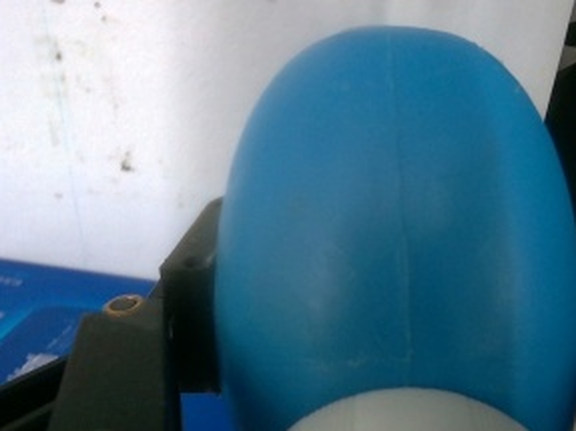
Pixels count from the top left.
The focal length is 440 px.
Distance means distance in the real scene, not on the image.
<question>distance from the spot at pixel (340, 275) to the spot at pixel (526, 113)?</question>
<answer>43 millimeters</answer>
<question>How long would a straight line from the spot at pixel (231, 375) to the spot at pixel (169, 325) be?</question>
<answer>14 millimeters</answer>
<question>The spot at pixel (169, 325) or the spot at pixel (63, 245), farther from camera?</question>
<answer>the spot at pixel (63, 245)</answer>
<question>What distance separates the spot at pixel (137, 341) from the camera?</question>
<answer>66 millimeters</answer>
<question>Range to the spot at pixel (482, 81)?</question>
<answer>73 millimeters</answer>
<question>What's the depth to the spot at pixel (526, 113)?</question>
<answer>71 millimeters</answer>
